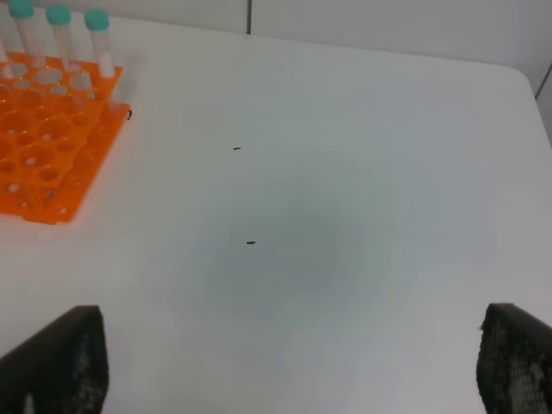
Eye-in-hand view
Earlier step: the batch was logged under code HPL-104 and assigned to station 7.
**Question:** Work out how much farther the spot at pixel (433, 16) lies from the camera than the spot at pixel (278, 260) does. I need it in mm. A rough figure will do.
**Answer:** It's 191 mm deeper.

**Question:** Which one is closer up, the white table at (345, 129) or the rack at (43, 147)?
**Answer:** I'd say the rack.

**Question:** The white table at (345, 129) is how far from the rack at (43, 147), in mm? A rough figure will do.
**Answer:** They're about 307 mm apart.

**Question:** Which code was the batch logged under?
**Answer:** The batch was logged under code HPL-104.

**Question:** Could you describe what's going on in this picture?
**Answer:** A mostly empty pale surface fills the view, with two small dark marks near the middle. At the upper left is an orange holder with clear tubes that have teal caps, and two dark, rounded shapes that are probably parts of the gripper show at the bottom corners.

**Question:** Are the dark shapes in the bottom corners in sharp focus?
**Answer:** No, they look blurry.

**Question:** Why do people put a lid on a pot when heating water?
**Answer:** A lid keeps the heat in, so the water boils faster.

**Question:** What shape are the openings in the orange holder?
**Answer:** They are round.

